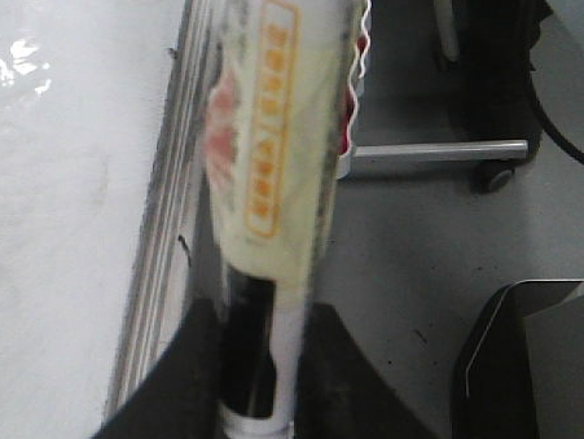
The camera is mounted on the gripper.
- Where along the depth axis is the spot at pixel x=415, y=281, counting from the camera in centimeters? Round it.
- 106cm
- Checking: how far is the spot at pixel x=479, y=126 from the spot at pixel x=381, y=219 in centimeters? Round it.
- 24cm
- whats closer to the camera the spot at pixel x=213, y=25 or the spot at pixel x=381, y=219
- the spot at pixel x=213, y=25
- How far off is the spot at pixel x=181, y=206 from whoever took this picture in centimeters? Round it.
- 22cm
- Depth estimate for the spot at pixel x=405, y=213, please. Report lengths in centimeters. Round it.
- 111cm
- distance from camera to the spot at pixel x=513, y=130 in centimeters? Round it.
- 108cm
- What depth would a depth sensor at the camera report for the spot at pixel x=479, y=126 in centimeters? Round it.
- 112cm
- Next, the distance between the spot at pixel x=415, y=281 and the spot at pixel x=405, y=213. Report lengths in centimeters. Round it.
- 12cm
